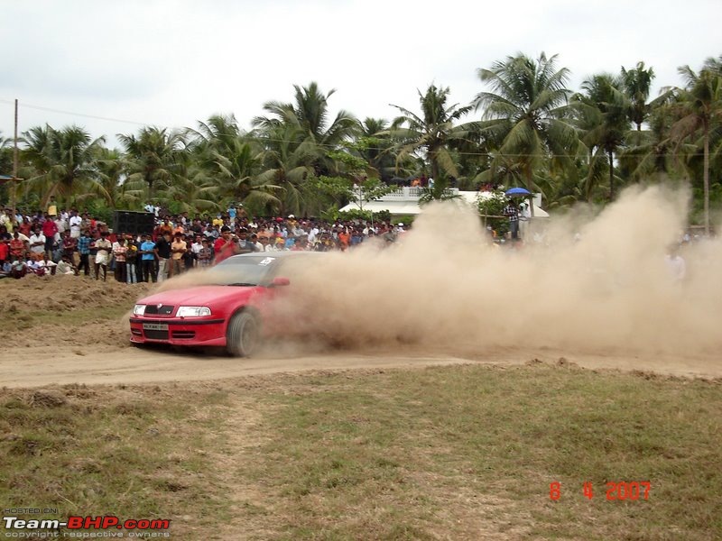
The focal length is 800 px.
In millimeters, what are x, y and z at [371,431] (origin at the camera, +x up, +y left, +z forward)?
(-1492, -96, 7367)

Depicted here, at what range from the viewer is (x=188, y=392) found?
855 cm

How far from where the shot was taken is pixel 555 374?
1012 centimetres

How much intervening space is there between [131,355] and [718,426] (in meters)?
7.63

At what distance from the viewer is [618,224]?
14.9 metres

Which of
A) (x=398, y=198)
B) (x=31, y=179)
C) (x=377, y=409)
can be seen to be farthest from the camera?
(x=398, y=198)

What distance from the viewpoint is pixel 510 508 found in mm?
5605

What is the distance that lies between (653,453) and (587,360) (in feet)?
18.7

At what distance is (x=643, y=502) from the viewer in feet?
18.6

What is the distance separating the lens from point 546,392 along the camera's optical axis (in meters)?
8.99

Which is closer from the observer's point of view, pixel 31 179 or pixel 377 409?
pixel 377 409

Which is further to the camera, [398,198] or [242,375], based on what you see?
[398,198]

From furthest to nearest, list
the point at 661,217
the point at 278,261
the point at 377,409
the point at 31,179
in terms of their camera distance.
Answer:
the point at 31,179 → the point at 661,217 → the point at 278,261 → the point at 377,409

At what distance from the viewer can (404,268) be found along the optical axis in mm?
13531

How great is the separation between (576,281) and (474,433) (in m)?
7.78

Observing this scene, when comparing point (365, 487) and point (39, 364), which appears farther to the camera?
point (39, 364)

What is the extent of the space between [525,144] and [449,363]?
99.2ft

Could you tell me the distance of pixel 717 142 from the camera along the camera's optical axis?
4100cm

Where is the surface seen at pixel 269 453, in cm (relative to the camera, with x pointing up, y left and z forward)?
(-154, 77, 672)

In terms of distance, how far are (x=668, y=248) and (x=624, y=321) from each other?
1.80 metres

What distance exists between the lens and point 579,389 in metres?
9.16

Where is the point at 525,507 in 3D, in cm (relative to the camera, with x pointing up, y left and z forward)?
(-167, -116, 561)

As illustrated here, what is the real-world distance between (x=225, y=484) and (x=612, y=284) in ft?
34.4
